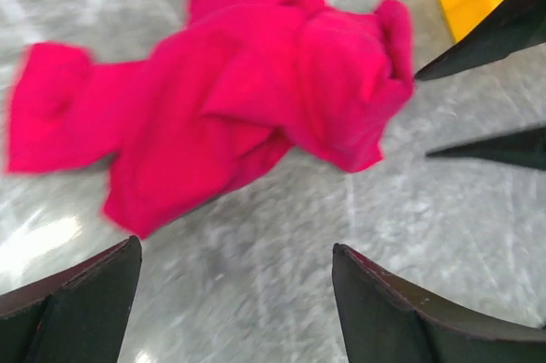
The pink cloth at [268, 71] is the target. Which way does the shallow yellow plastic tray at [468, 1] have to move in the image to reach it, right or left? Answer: left
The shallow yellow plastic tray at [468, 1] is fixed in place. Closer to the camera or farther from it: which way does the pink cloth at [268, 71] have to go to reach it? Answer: farther
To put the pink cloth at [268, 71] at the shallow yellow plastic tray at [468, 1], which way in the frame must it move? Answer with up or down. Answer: up
